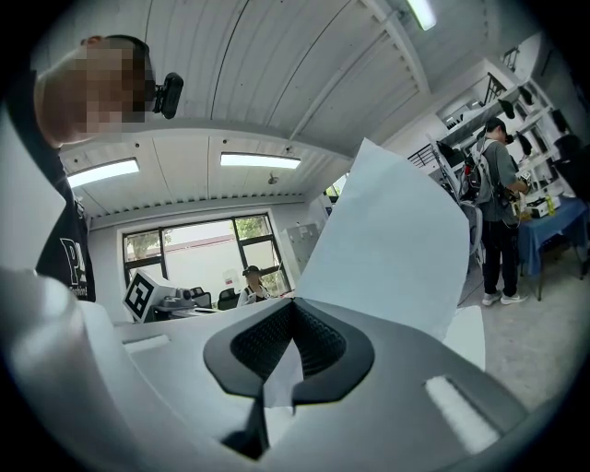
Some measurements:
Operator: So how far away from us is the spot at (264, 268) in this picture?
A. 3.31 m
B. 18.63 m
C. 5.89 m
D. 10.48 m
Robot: A
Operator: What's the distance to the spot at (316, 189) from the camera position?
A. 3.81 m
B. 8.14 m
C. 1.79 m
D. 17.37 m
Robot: A
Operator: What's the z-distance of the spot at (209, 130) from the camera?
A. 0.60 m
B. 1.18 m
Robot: B
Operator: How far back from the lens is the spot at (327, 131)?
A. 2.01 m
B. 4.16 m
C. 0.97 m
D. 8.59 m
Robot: A
